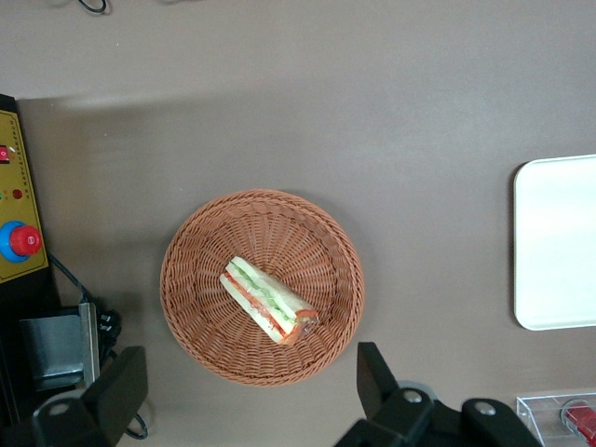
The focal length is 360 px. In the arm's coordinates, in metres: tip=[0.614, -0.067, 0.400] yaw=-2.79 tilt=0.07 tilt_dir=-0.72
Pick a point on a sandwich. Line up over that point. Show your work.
Sandwich: at (268, 301)
Going straight down, the gripper lands at: (299, 235)
Gap right in the image ≈ -0.040 m
Gap up in the image ≈ -0.076 m
Image right, in the arm's axes = (cos(yaw), sin(yaw)) = (cos(-2.79), sin(-2.79)) = (-0.939, -0.344)
Image up, in the arm's axes = (-sin(yaw), cos(yaw)) = (0.344, -0.939)
Move = gap right × image right + gap up × image up = -0.040 × (-0.939, -0.344) + (-0.076) × (0.344, -0.939) = (0.011, 0.085) m
Target = tip + move = (0.614, -0.067) + (0.011, 0.085) = (0.625, 0.018) m
Length of the move = √(0.011² + 0.085²) = 0.086 m
Lined up to begin with (within 0.02 m)? 0.086 ≥ 0.02, so no
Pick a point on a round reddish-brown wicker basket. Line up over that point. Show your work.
Round reddish-brown wicker basket: at (200, 327)
Going straight down, the gripper lands at: (299, 235)
Gap right in the image ≈ -0.154 m
Gap up in the image ≈ -0.139 m
Image right, in the arm's axes = (cos(yaw), sin(yaw)) = (cos(-2.79), sin(-2.79)) = (-0.939, -0.344)
Image up, in the arm's axes = (-sin(yaw), cos(yaw)) = (0.344, -0.939)
Move = gap right × image right + gap up × image up = -0.154 × (-0.939, -0.344) + (-0.139) × (0.344, -0.939) = (0.097, 0.183) m
Target = tip + move = (0.614, -0.067) + (0.097, 0.183) = (0.711, 0.116) m
Length of the move = √(0.097² + 0.183²) = 0.207 m
Lined up to begin with (within 0.02 m)? 0.207 ≥ 0.02, so no
